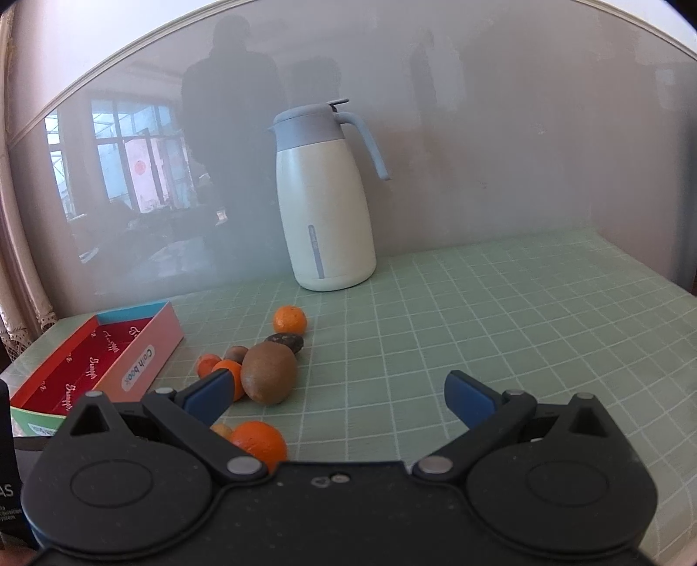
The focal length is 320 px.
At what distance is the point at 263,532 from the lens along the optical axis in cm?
3.9

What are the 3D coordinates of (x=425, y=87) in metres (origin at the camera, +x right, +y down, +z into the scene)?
(0.139, -0.341, 0.439)

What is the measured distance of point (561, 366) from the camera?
0.750ft

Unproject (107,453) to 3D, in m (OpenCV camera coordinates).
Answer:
(-0.049, 0.033, 0.049)

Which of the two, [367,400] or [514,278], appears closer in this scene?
[367,400]

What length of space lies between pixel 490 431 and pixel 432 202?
0.507 meters

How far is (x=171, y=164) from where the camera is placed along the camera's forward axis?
1.646 feet

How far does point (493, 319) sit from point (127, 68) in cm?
75.8

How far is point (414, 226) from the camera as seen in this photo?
537 mm

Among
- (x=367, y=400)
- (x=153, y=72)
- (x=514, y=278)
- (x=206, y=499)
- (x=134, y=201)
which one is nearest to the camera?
(x=206, y=499)

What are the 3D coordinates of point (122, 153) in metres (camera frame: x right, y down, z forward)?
(-0.430, -0.282, 0.488)

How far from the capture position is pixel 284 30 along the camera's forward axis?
40.2 centimetres

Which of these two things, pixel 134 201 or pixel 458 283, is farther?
pixel 134 201

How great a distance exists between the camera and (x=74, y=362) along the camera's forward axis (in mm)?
338

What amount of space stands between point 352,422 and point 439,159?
439 mm

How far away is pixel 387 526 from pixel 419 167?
1.745 ft

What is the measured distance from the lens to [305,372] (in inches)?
11.98

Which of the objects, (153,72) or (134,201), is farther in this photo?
(134,201)

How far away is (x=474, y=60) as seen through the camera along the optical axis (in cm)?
40.8

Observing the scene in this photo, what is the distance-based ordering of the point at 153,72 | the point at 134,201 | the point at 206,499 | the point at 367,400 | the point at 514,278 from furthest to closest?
the point at 134,201 → the point at 153,72 → the point at 514,278 → the point at 367,400 → the point at 206,499

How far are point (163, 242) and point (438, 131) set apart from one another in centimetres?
54.5

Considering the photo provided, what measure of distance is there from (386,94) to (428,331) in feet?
1.258

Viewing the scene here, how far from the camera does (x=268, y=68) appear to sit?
17.03 inches
